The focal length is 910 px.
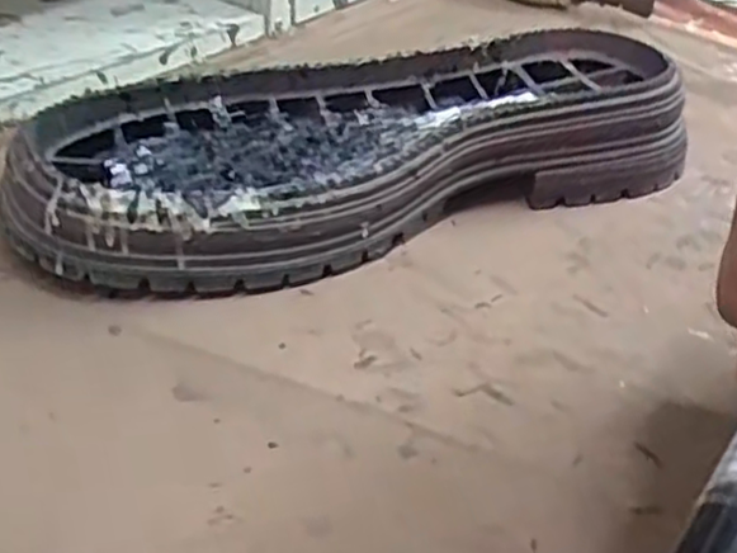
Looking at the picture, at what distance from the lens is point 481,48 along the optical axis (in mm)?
363

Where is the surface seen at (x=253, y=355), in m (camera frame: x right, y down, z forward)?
(-0.032, 0.022, 0.254)

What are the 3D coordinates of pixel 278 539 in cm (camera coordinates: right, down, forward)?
(-2.0, 5.9, 20.3)

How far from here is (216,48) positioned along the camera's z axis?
435 millimetres

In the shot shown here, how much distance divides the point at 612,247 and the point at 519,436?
11.0cm

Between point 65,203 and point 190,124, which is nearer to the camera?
point 65,203

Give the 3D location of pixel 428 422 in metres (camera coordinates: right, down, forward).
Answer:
(0.016, 0.038, 0.235)

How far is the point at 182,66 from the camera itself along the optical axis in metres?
0.426

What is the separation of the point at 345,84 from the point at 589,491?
196mm

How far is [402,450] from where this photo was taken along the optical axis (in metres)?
0.227

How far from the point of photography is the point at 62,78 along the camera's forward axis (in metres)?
0.381

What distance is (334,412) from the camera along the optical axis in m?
0.236

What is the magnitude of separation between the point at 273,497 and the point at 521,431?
0.067m

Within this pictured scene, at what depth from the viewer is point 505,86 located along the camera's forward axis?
377 mm

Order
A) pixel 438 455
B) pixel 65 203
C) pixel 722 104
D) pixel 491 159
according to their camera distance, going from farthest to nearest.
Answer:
1. pixel 722 104
2. pixel 491 159
3. pixel 65 203
4. pixel 438 455

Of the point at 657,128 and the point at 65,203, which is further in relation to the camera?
the point at 657,128

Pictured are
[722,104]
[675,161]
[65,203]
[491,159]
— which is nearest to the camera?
[65,203]

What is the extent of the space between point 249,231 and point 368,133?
8.5 centimetres

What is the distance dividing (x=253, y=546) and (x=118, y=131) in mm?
166

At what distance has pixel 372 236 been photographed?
0.291 metres

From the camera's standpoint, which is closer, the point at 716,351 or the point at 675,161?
the point at 716,351

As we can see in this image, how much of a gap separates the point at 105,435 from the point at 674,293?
0.184 m

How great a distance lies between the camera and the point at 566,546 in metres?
0.206
